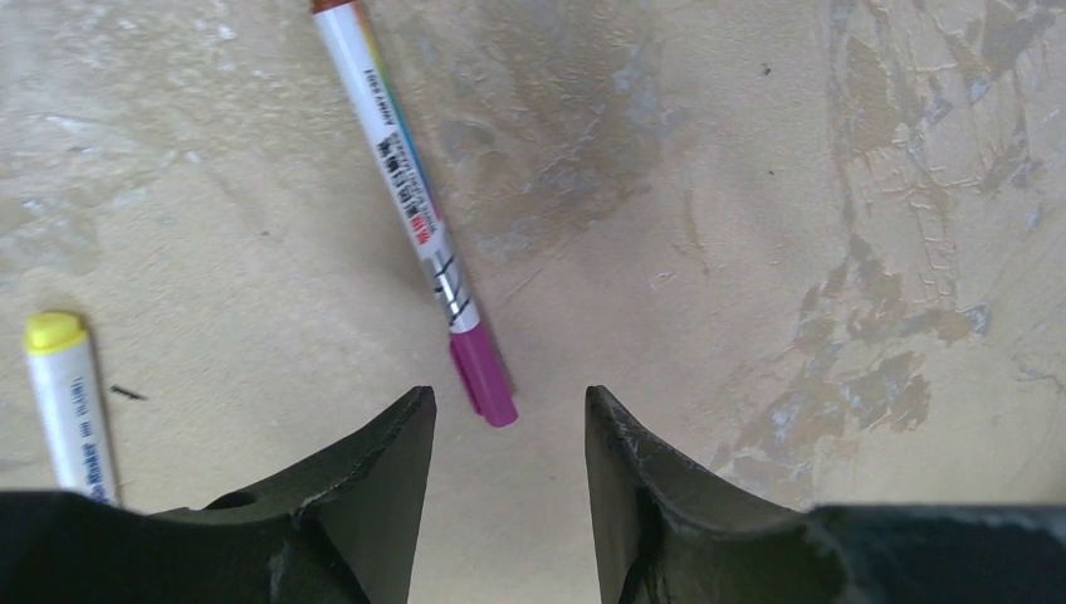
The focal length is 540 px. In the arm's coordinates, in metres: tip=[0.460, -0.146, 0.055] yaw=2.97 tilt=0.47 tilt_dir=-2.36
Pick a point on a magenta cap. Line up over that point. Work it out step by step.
Magenta cap: at (472, 346)
Going straight down, the gripper lands at: (488, 337)
Error right in the picture ≈ -0.006 m
Error up in the picture ≈ -0.002 m
Picture right, in the arm's axes = (cos(yaw), sin(yaw)) = (cos(2.97), sin(2.97)) = (-0.985, 0.171)
Picture up, in the arm's axes = (-sin(yaw), cos(yaw)) = (-0.171, -0.985)
Move = error right * picture right + error up * picture up = -0.006 * (-0.985, 0.171) + (-0.002) * (-0.171, -0.985) = (0.006, 0.001) m
Goal = tip + move = (0.460, -0.146) + (0.006, 0.001) = (0.466, -0.145) m
Length of the move = sqrt(0.006^2 + 0.001^2) = 0.006 m
Lined up before moving (within 0.02 m)? 0.006 < 0.02, so yes
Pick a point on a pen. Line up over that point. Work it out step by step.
Pen: at (342, 24)
Going straight down, the gripper lands at: (488, 337)
Error right in the picture ≈ -0.033 m
Error up in the picture ≈ 0.090 m
Picture right, in the arm's axes = (cos(yaw), sin(yaw)) = (cos(2.97), sin(2.97)) = (-0.985, 0.171)
Picture up, in the arm's axes = (-sin(yaw), cos(yaw)) = (-0.171, -0.985)
Move = error right * picture right + error up * picture up = -0.033 * (-0.985, 0.171) + 0.090 * (-0.171, -0.985) = (0.017, -0.094) m
Goal = tip + move = (0.460, -0.146) + (0.017, -0.094) = (0.477, -0.240) m
Length of the move = sqrt(0.017^2 + (-0.094)^2) = 0.096 m
Lined up before moving (within 0.02 m)? 0.096 >= 0.02, so no
